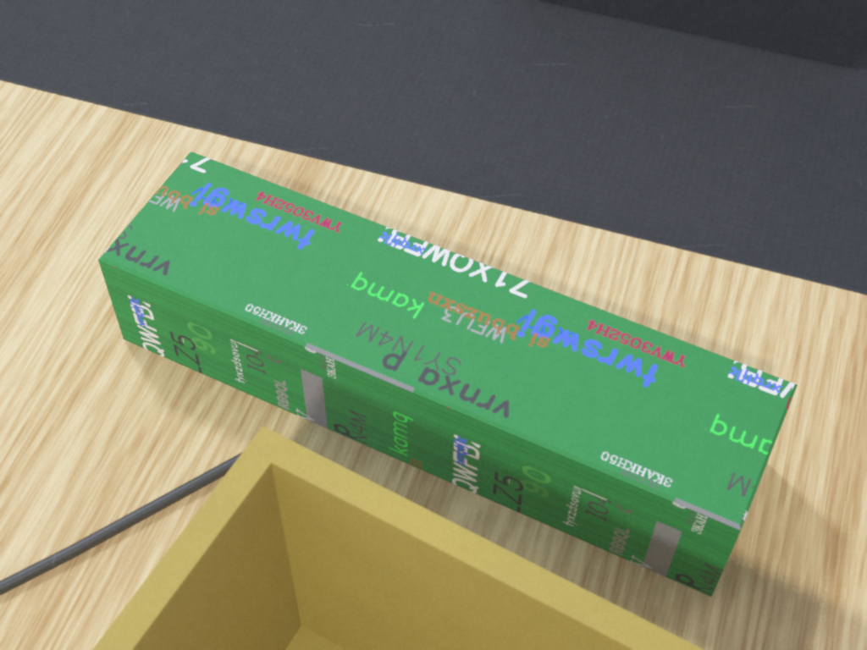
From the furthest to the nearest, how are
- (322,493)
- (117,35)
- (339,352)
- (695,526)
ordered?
(117,35) > (339,352) > (695,526) > (322,493)

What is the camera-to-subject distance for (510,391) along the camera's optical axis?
0.309 meters

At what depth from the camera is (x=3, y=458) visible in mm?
340

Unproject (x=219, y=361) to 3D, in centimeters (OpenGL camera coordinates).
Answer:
(-5.9, -1.0, -34.6)

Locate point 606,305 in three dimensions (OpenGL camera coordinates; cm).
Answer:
(5.1, 0.6, -37.3)

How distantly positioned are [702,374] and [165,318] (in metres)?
0.143

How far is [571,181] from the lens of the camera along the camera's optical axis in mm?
1482

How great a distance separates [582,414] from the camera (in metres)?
0.306

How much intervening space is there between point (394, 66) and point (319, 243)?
51.13 inches

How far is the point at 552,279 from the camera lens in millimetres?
379

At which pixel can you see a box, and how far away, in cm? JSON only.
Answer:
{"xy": [451, 366], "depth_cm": 31.4}

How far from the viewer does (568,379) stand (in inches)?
12.27

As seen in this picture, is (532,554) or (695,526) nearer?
(695,526)

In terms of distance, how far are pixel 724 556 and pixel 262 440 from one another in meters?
0.119

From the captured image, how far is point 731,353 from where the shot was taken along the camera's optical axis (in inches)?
14.30

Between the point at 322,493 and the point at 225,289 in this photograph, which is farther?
the point at 225,289

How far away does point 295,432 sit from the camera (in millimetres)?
346
